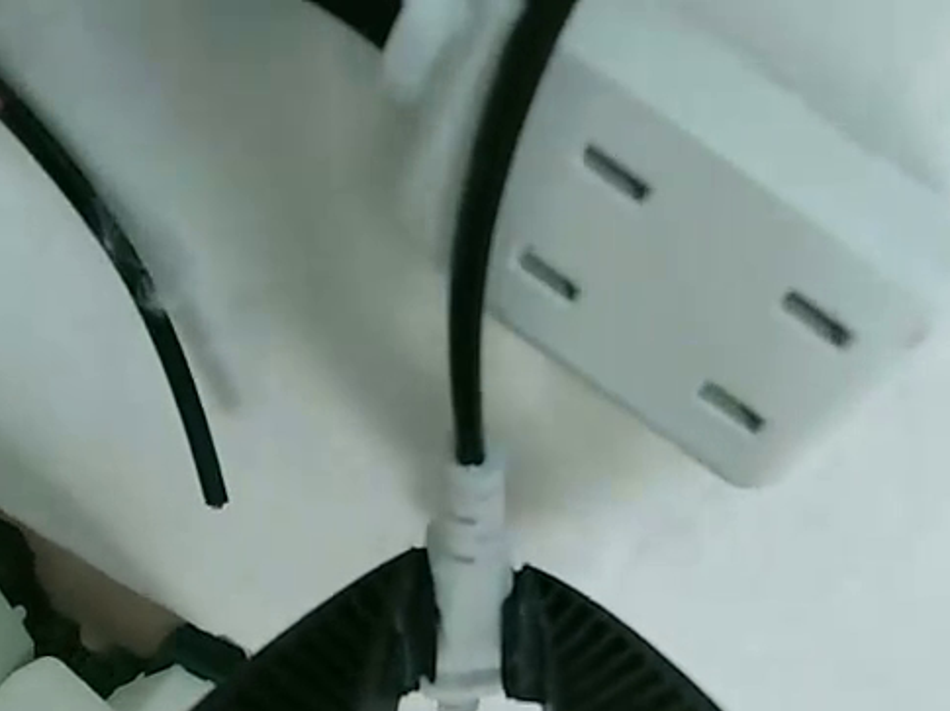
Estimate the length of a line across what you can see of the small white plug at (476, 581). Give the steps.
Actual size ≈ 1.1 cm
Endpoints: (434, 582), (512, 581)
Apparent size = √((512 - 434)² + (582 - 581)²) = 78 px
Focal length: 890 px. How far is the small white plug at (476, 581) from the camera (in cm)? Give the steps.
Depth = focal length × actual size / apparent size = 890 × 1.1 / 78 = 12.6 cm
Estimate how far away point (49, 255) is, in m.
0.132
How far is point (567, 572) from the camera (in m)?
0.142
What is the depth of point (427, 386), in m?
0.128
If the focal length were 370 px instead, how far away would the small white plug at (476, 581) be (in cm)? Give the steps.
Depth = focal length × actual size / apparent size = 370 × 1.1 / 78 = 5.2 cm
